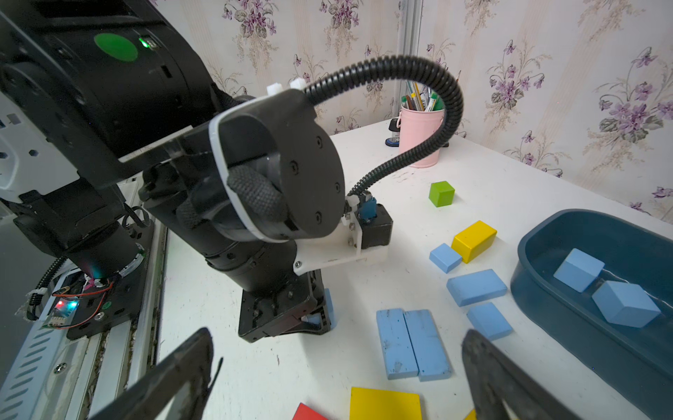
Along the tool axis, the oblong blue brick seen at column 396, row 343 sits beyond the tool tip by 10 centimetres.
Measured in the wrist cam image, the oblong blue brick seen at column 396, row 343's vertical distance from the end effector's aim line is 14 centimetres down.
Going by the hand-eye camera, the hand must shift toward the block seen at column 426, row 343 down.
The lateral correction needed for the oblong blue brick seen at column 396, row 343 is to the right.
